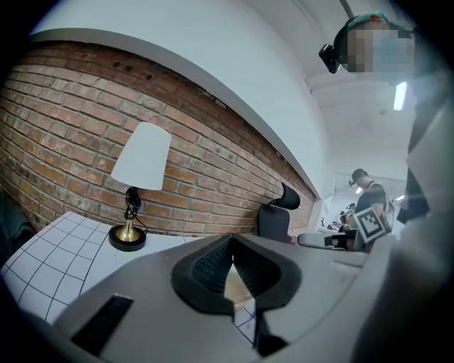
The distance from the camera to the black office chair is 27.9 inches.
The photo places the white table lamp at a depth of 9.0 inches.
